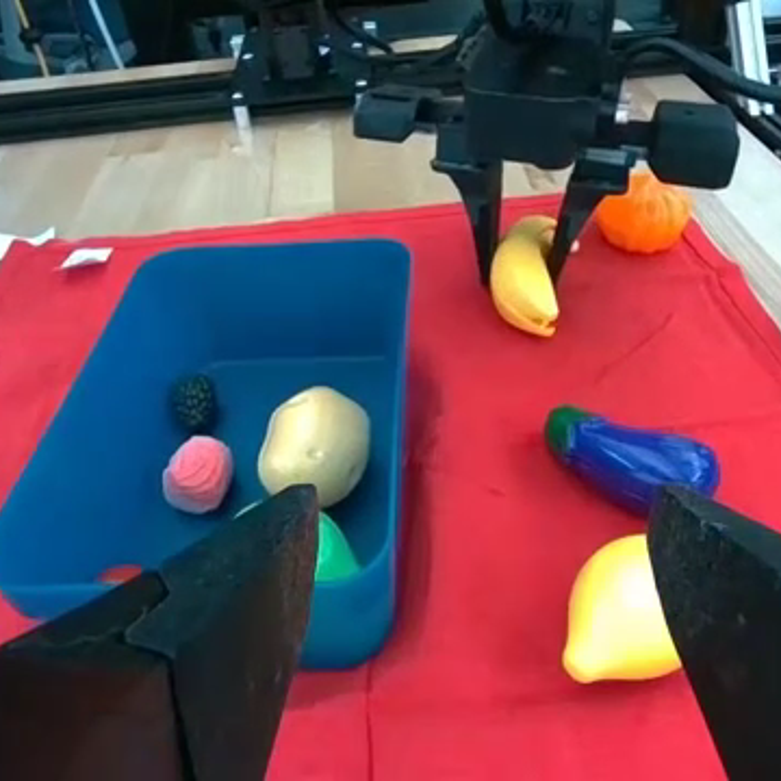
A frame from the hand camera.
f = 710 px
(1) What's the fingertip-to-target distance if the target is the tan potato? A rough figure will do.
Solution: roughly 173 millimeters
